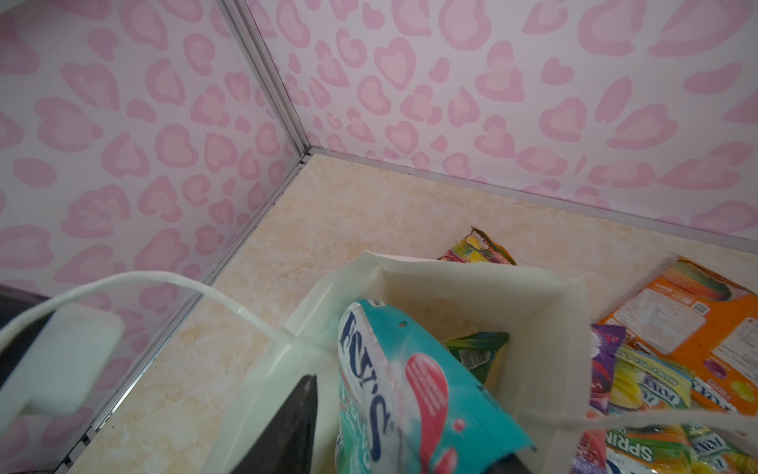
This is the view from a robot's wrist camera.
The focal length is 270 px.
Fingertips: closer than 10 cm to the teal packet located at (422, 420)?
Yes.
